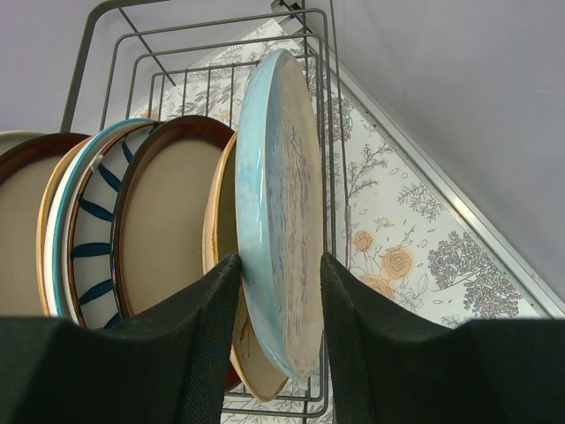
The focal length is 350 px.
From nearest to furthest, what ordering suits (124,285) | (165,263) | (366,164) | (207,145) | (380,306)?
(380,306)
(124,285)
(165,263)
(207,145)
(366,164)

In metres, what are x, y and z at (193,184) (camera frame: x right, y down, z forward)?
(-0.063, -0.022, 0.246)

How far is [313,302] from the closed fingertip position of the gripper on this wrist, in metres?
0.069

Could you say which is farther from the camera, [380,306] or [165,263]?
[165,263]

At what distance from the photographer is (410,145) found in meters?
0.387

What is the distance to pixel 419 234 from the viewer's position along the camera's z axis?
0.346m

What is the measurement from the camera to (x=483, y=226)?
343 mm

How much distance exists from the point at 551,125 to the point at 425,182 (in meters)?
0.136

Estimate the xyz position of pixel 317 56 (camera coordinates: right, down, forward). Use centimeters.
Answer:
(4.2, -19.6, 42.3)

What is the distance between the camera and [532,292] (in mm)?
316

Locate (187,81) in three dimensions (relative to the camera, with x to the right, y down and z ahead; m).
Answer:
(-0.123, -0.173, 0.446)

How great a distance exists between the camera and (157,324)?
7.4 centimetres

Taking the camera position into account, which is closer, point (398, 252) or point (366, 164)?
point (398, 252)

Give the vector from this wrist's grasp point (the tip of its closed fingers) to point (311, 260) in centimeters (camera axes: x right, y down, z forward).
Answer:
(1.8, 0.7, 5.8)

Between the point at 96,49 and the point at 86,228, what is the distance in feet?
0.926

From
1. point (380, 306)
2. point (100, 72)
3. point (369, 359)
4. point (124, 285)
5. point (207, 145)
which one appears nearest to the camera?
point (369, 359)

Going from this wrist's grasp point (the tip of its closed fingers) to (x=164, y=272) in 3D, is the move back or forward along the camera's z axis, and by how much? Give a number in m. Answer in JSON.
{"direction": "forward", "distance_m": 0.062}

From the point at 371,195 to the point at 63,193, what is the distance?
27.8 centimetres

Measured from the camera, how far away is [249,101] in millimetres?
147

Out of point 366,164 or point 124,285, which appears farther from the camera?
point 366,164

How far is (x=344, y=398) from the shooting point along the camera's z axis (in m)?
0.086

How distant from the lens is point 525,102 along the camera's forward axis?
0.240 metres

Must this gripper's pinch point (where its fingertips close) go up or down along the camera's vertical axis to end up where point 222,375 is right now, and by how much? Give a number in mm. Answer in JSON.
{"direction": "down", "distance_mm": 28}

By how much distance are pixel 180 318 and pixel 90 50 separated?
41.3 centimetres

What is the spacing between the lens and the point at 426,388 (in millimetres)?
46

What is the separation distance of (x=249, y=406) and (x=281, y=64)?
0.987ft

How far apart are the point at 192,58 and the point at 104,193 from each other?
0.294m
